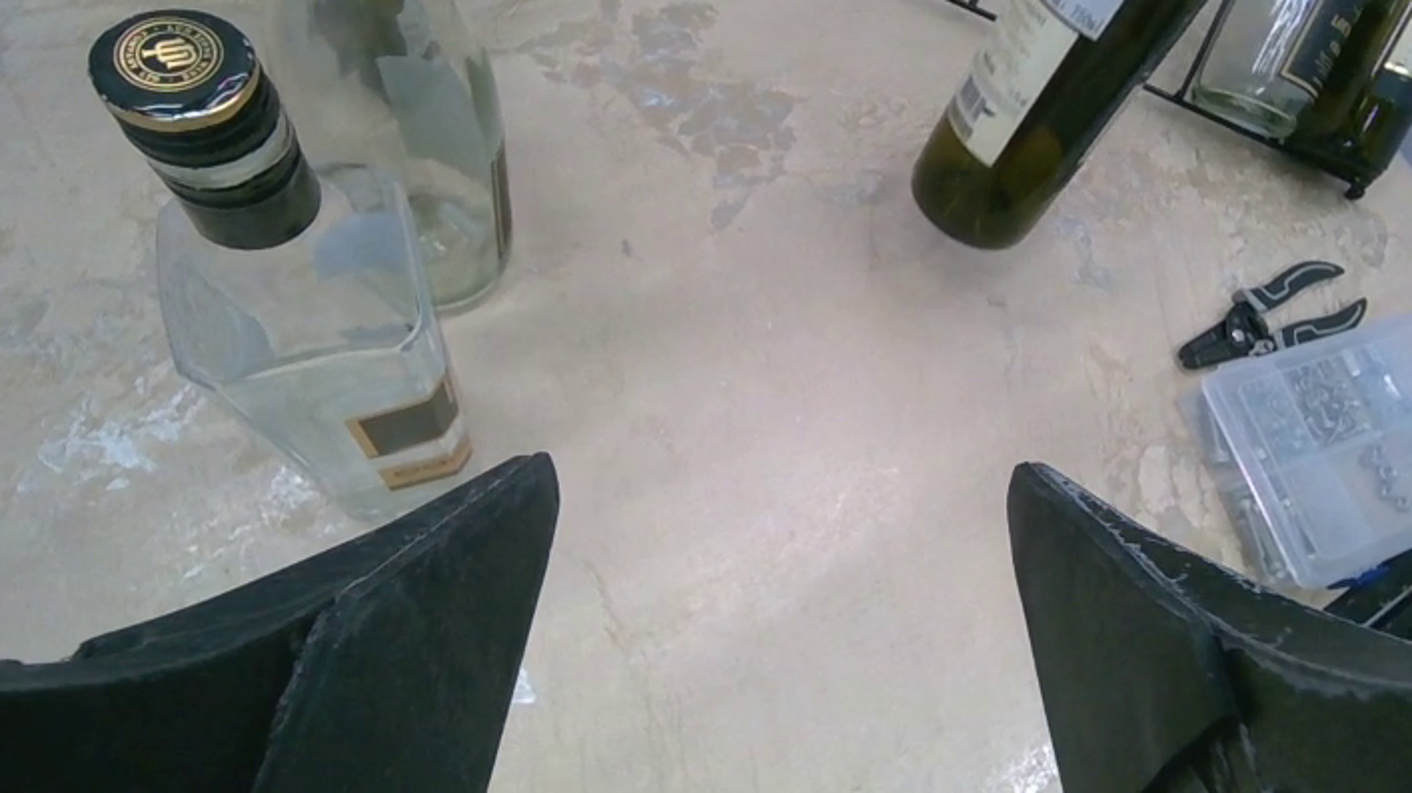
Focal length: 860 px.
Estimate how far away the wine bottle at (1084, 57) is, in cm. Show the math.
True size ≈ 6.7 cm
Edges: (1007, 6), (1132, 89)
Size in pixels = √((1132 - 1007)² + (89 - 6)²) = 150 px
Depth = focal length · true size / size in pixels = 860 · 6.7 / 150 = 38.4 cm
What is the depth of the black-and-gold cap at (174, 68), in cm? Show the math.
True size ≈ 3.3 cm
Edges: (146, 12), (221, 162)
Size in pixels = √((221 - 146)² + (162 - 12)²) = 168 px
Depth = focal length · true size / size in pixels = 860 · 3.3 / 168 = 16.9 cm
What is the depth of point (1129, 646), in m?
0.091
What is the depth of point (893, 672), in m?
0.437
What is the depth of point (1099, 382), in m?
0.541
